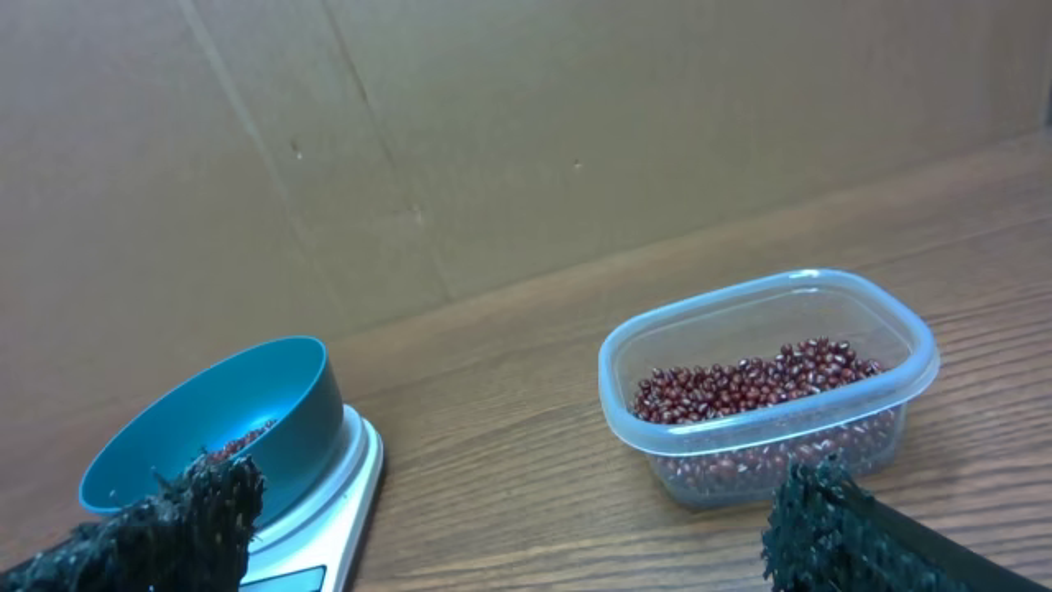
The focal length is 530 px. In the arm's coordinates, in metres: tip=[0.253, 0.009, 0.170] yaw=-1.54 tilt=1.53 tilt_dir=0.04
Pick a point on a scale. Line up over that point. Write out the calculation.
Scale: at (304, 545)
Spot straight below the gripper: below the image
Offset right in the image ≈ -0.200 m
Offset up in the image ≈ 0.158 m
Image right, in the arm's axes = (cos(yaw), sin(yaw)) = (cos(-1.54), sin(-1.54)) = (0.031, -1.000)
Image up, in the arm's axes = (-sin(yaw), cos(yaw)) = (1.000, 0.031)
Move = offset right × image right + offset up × image up = -0.200 × (0.031, -1.000) + 0.158 × (1.000, 0.031) = (0.152, 0.205) m
New position = tip + move = (0.253, 0.009) + (0.152, 0.205) = (0.405, 0.214) m
Distance to move = √(0.152² + 0.205²) = 0.255 m
Already lined up (within 0.02 m)? 0.255 ≥ 0.02, so no
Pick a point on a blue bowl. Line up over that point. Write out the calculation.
Blue bowl: at (272, 383)
Spot straight below the gripper: below the image
Offset right in the image ≈ -0.257 m
Offset up in the image ≈ 0.288 m
Image right, in the arm's axes = (cos(yaw), sin(yaw)) = (cos(-1.54), sin(-1.54)) = (0.031, -1.000)
Image up, in the arm's axes = (-sin(yaw), cos(yaw)) = (1.000, 0.031)
Move = offset right × image right + offset up × image up = -0.257 × (0.031, -1.000) + 0.288 × (1.000, 0.031) = (0.280, 0.266) m
New position = tip + move = (0.253, 0.009) + (0.280, 0.266) = (0.533, 0.275) m
Distance to move = √(0.280² + 0.266²) = 0.386 m
Already lined up (within 0.02 m)? 0.386 ≥ 0.02, so no
